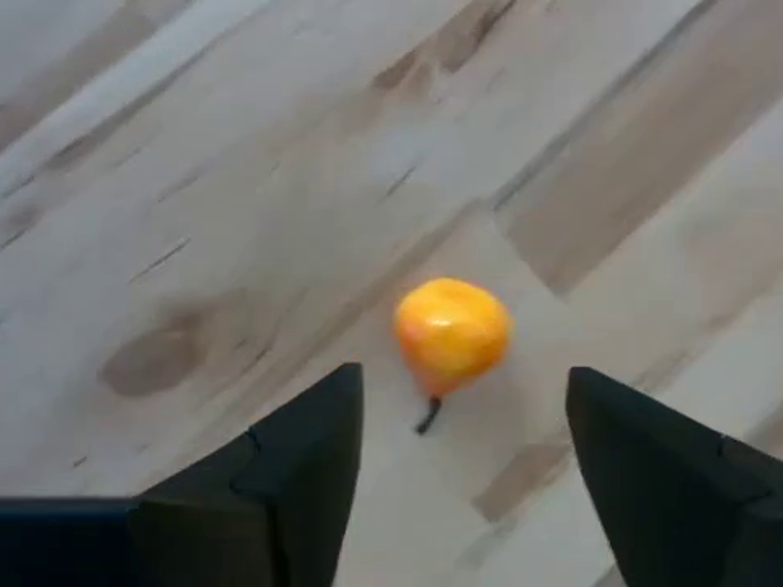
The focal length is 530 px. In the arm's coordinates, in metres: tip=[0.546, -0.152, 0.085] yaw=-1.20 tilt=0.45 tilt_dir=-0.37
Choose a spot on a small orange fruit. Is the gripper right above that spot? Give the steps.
Small orange fruit: at (451, 317)
Spot straight below the gripper: (416, 366)
Error right in the image: about 0.007 m
Error up in the image: about 0.013 m
Image right, in the arm's axes = (cos(yaw), sin(yaw)) = (cos(-1.20), sin(-1.20)) = (0.362, -0.932)
Image up, in the arm's axes = (-sin(yaw), cos(yaw)) = (0.932, 0.362)
Move = error right * image right + error up * image up = 0.007 * (0.362, -0.932) + 0.013 * (0.932, 0.362) = (0.015, -0.002) m
Target = tip + move = (0.546, -0.152) + (0.015, -0.002) = (0.561, -0.154) m
Distance to move = sqrt(0.015^2 + (-0.002)^2) = 0.015 m
Lined up (within 0.02 m)? 0.015 < 0.02, so yes
